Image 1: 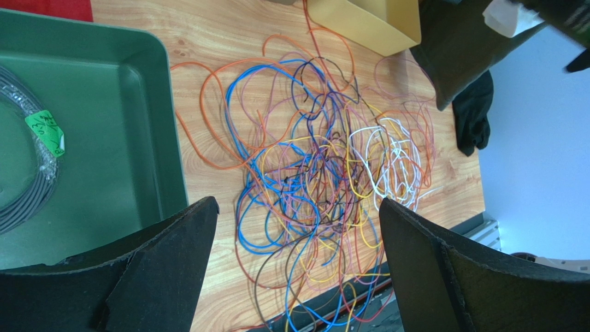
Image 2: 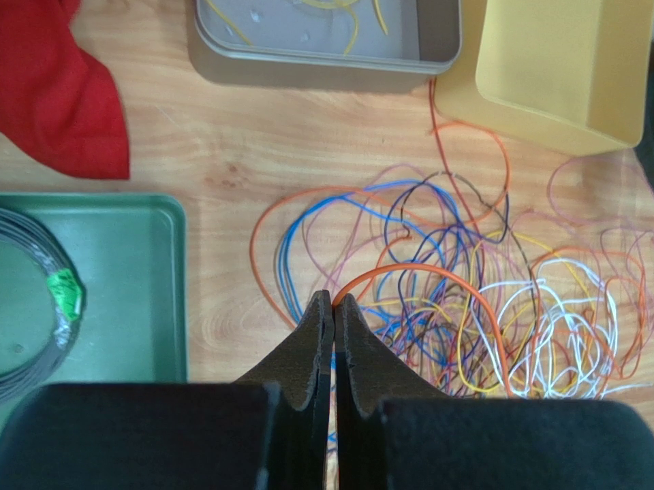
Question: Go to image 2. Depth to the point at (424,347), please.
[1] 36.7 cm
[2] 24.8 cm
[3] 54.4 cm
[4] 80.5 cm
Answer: [1] 36.7 cm

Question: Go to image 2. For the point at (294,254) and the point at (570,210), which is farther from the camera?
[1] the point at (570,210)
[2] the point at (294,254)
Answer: [1] the point at (570,210)

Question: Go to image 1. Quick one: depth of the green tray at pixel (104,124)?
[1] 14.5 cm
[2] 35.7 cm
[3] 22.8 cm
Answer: [3] 22.8 cm

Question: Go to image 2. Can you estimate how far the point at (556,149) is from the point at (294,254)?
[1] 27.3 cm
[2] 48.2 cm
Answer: [1] 27.3 cm

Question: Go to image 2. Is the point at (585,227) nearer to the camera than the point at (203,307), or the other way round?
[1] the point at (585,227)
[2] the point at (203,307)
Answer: [2] the point at (203,307)

